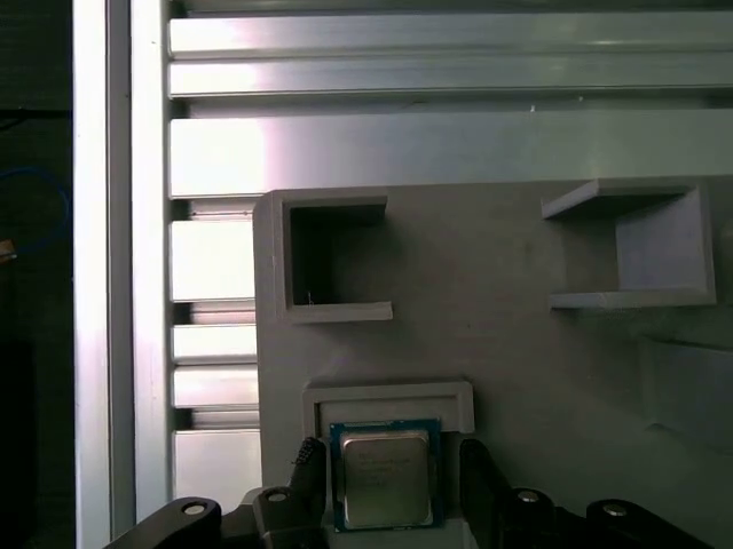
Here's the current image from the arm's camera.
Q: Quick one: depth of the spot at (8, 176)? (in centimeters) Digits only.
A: 103.5
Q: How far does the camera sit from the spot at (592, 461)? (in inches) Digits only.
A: 6.5
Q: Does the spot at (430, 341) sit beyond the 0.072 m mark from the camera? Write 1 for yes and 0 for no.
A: 1
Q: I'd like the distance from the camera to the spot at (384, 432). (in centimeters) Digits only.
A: 15.3
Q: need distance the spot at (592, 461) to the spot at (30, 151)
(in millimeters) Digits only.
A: 1281
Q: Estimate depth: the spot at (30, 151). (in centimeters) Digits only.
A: 103.8
